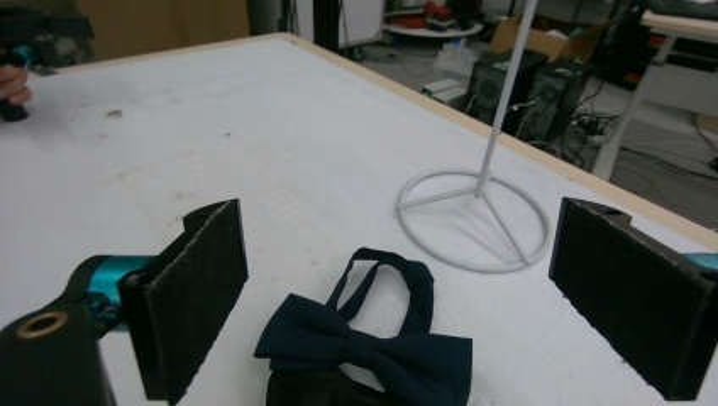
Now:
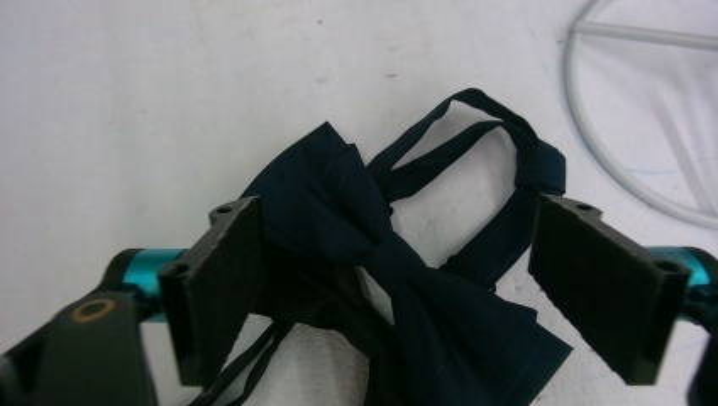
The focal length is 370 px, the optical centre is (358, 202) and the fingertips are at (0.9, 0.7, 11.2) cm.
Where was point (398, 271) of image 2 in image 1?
[365, 345]
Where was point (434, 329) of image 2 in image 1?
[404, 367]
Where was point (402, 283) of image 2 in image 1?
[370, 352]
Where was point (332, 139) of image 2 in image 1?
[298, 299]
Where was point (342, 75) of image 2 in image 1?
[285, 273]
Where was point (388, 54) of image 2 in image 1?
[307, 253]
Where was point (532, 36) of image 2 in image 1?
[379, 218]
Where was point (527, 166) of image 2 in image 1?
[408, 275]
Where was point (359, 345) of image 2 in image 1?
out of view
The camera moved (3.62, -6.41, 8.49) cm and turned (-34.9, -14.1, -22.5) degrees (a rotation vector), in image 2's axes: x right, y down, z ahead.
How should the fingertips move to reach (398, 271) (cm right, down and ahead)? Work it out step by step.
Same point in image 1: (365, 345)
Lens distortion: small
Without the rotation = (365, 345) rotated by (34.9, 14.1, 22.5) degrees = (446, 127)
Shift in y = 127 − 271 = -144 px
Pixels from centre = 127 − 202 = -75 px
Depth = (focal length × move down − pixels from centre × move ahead) / shift = (370 × (-6.41) − (-75) × 8.49) / (-144) = (-2371.7 − (-636.75)) / (-144) = -1734.95 / (-144) = 12.0 cm
Right of the camera = (x − centre x) × depth / focal length = (398 − 358) × 12.0 / 370 = 1.3 cm
Down from the camera = (y − centre y) × depth / focal length = (271 − 202) × 12.0 / 370 = 2.2 cm
Offset = (right, down, depth) − fingertips = (1.3, 2.2, 12.0) − (0.9, 0.7, 11.2) = (0.4, 1.5, 0.8) cm
If I closed now, would that point be between the fingertips? maybe
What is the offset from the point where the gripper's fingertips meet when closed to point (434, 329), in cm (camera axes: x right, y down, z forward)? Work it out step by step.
Same point in image 1: (404, 367)
Lens distortion: small
Without the rotation = (404, 367) rotated by (34.9, 14.1, 22.5) degrees = (472, 160)
Shift in y = 160 − 329 = -169 px
Pixels from centre = 160 − 202 = -42 px
Depth = (focal length × move down − pixels from centre × move ahead) / shift = (370 × (-6.41) − (-42) × 8.49) / (-169) = (-2371.7 − (-356.58)) / (-169) = -2015.12 / (-169) = 11.9 cm
Right of the camera = (x − centre x) × depth / focal length = (434 − 358) × 11.9 / 370 = 2.4 cm
Down from the camera = (y − centre y) × depth / focal length = (329 − 202) × 11.9 / 370 = 4.1 cm
Offset = (right, down, depth) − fingertips = (2.4, 4.1, 11.9) − (0.9, 0.7, 11.2) = (1.5, 3.4, 0.7) cm
If I closed now, would that point be between the fingertips? no
